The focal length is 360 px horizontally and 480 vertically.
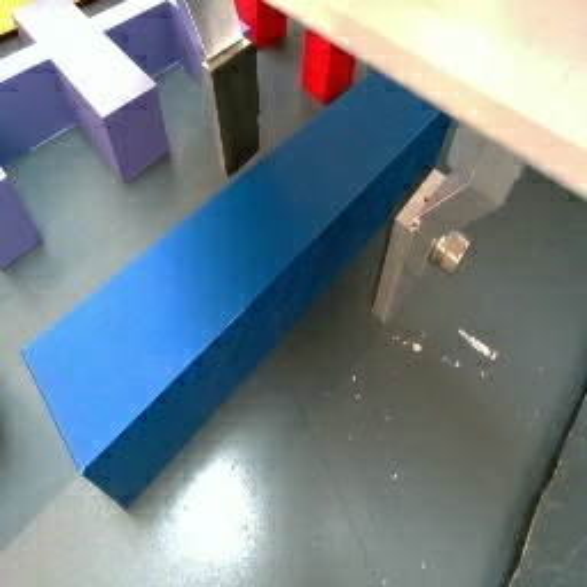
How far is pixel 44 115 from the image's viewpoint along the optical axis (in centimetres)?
19.3

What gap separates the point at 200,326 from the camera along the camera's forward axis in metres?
0.112

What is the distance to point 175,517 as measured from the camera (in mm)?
122

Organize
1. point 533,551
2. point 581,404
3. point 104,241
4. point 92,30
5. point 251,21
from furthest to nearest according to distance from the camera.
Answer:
point 251,21
point 92,30
point 104,241
point 581,404
point 533,551

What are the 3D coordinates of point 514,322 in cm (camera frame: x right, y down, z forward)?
(10.5, 1.0, 16.4)

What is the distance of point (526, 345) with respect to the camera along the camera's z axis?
15.9cm

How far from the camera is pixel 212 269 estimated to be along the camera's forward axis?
0.122 m

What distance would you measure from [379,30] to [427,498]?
0.383 feet

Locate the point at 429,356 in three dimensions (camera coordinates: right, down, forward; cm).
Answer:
(6.2, 2.1, 15.4)

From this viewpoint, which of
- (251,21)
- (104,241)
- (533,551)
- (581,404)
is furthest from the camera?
(251,21)

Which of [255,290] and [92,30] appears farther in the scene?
[92,30]

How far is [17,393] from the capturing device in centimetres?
13.7

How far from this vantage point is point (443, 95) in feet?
0.203

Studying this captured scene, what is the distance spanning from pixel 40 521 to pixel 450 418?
0.152 meters

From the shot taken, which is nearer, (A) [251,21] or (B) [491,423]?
(B) [491,423]

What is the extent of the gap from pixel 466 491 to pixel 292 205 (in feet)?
0.337

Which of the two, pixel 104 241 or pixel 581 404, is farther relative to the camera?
pixel 104 241

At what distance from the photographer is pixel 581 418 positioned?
135 mm

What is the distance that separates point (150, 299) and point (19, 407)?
68 mm

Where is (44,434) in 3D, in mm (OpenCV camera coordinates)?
(-90, 39, 131)

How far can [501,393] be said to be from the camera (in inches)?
5.83

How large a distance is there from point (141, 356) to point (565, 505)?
142mm
